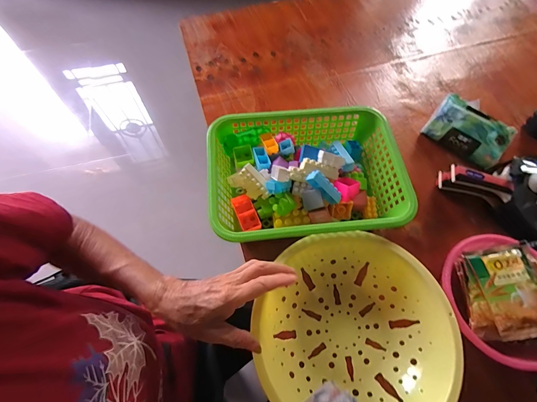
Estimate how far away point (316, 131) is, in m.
0.425
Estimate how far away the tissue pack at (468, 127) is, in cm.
52.9
